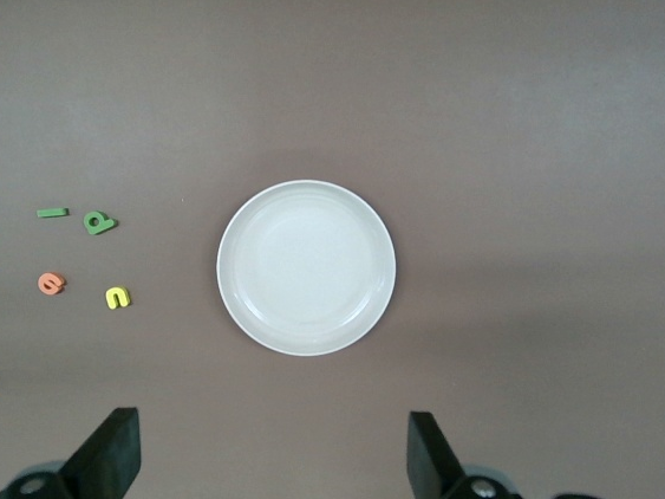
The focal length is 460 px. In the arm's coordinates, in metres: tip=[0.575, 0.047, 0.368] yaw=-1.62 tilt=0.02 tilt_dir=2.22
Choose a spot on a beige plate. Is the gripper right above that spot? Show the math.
Beige plate: pixel (306, 267)
Spot straight below the gripper: (300, 265)
Gap right in the image ≈ 0.007 m
Gap up in the image ≈ -0.002 m
Image right, in the arm's axes = (cos(yaw), sin(yaw)) = (cos(-1.62), sin(-1.62)) = (-0.049, -0.999)
Image up, in the arm's axes = (-sin(yaw), cos(yaw)) = (0.999, -0.049)
Move = gap right × image right + gap up × image up = 0.007 × (-0.049, -0.999) + (-0.002) × (0.999, -0.049) = (-0.002, -0.007) m
New position = tip + move = (0.575, 0.047) + (-0.002, -0.007) = (0.573, 0.040) m
Distance to move = √((-0.002)² + (-0.007)²) = 0.007 m
Lined up (within 0.02 m)? 0.007 < 0.02, so yes
